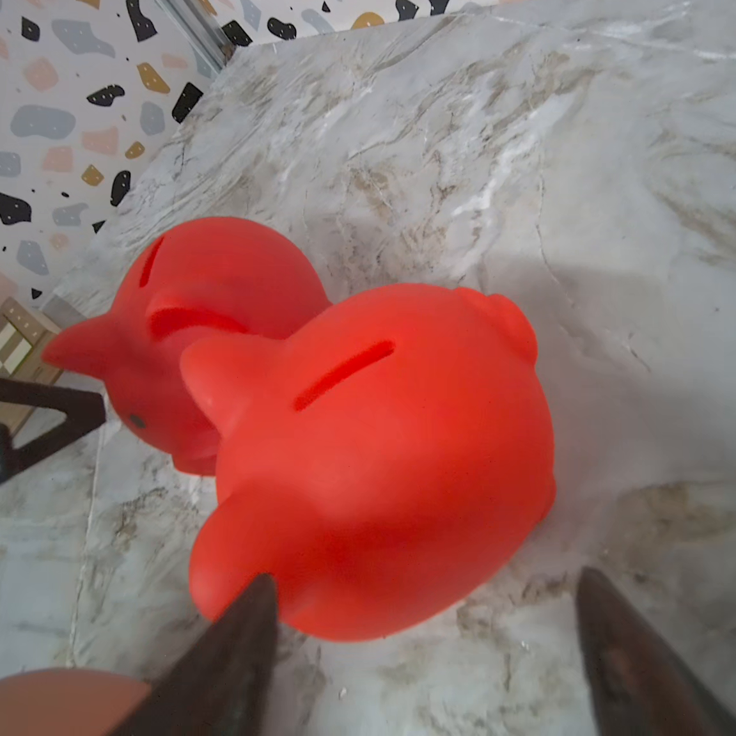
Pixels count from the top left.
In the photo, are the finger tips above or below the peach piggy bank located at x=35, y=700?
Above.
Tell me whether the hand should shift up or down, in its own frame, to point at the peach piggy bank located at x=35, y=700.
Down.
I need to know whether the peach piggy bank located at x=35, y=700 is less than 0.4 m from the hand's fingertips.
Yes.
